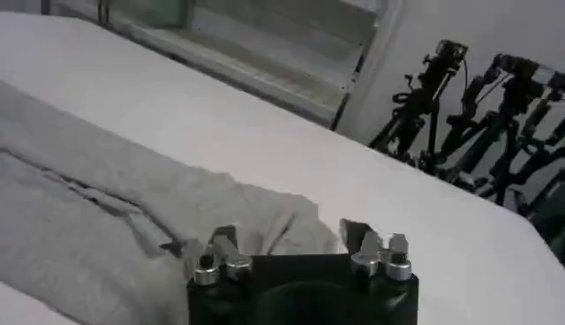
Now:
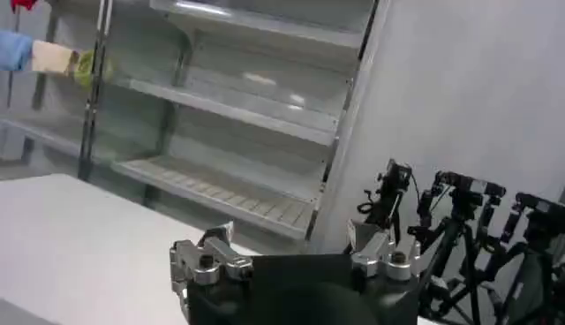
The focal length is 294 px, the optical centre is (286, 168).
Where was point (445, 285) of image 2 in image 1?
[472, 182]
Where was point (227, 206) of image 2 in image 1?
[255, 80]
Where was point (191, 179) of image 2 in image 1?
[216, 53]
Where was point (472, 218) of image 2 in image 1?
[524, 112]
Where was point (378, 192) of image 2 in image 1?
[421, 77]
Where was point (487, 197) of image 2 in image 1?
[549, 90]
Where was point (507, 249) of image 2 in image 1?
[550, 152]
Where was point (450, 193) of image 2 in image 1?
[504, 84]
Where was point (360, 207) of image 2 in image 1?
[396, 97]
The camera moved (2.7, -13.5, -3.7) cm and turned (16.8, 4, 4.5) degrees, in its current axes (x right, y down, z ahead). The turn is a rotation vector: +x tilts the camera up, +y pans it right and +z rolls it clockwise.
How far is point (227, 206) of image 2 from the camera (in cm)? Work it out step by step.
In image 1: (255, 80)
Lens distortion: small
With the camera's turn undone = (255, 80) rotated by (-16.8, -4, -4.5) degrees = (232, 172)
Disparity in y = 172 - 206 = -34 px
Pixels from centre = 172 - 168 = 4 px
Depth = (focal length * move down - pixels from centre * move ahead) / disparity = (294 * (-13.5) - 4 * (-3.7)) / (-34) = (-3969 - (-14.8)) / (-34) = -3954.2 / (-34) = 116.3 cm
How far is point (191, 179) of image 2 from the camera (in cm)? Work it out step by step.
In image 1: (216, 53)
Lens distortion: small
With the camera's turn undone = (216, 53) rotated by (-16.8, -4, -4.5) degrees = (194, 149)
Disparity in y = 149 - 179 = -30 px
Pixels from centre = 149 - 168 = -19 px
Depth = (focal length * move down - pixels from centre * move ahead) / disparity = (294 * (-13.5) - (-19) * (-3.7)) / (-30) = (-3969 - 70.3) / (-30) = -4039.3 / (-30) = 134.6 cm
